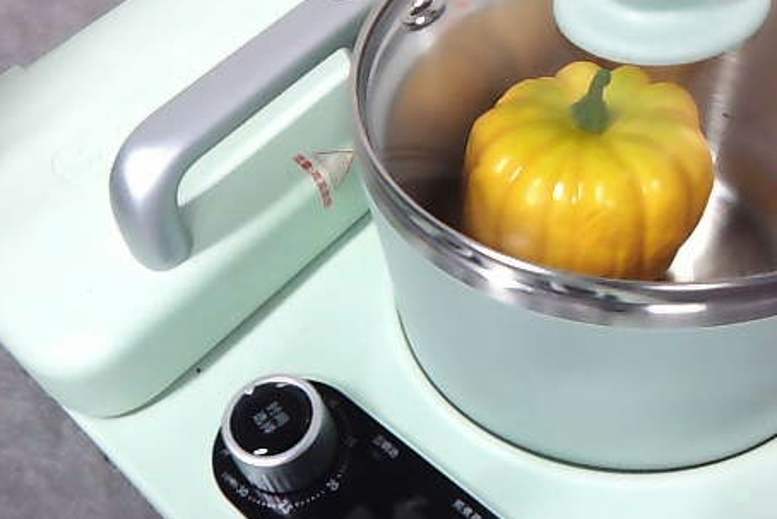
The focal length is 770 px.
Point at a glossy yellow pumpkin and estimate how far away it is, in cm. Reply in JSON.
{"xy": [589, 163], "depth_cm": 23.8}
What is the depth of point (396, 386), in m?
0.27
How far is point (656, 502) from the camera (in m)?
0.23
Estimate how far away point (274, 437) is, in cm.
23.6
